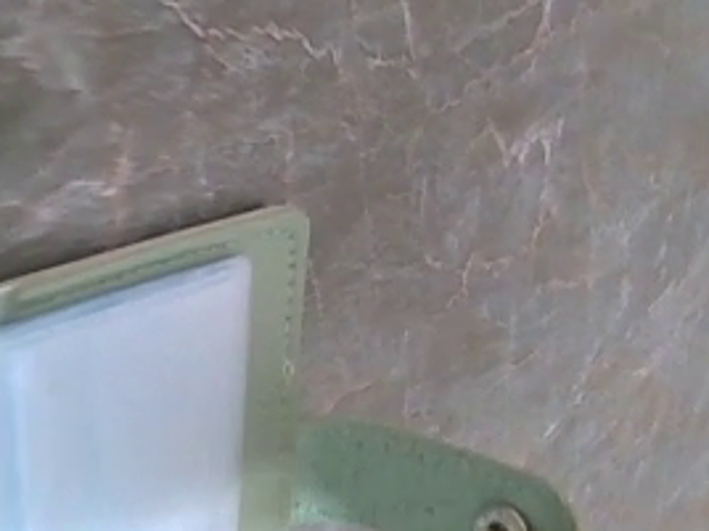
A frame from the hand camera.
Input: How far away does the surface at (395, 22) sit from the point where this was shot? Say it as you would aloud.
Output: Eighteen centimetres
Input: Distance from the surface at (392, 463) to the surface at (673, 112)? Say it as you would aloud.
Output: Sixteen centimetres
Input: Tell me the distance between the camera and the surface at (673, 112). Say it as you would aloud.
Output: Thirty-one centimetres
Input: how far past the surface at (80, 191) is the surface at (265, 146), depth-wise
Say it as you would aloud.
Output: Three centimetres
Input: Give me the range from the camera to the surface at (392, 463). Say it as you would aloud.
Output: Nineteen centimetres
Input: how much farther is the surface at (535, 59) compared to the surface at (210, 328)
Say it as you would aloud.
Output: Seven centimetres
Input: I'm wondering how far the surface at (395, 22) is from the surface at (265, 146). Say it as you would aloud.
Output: Four centimetres
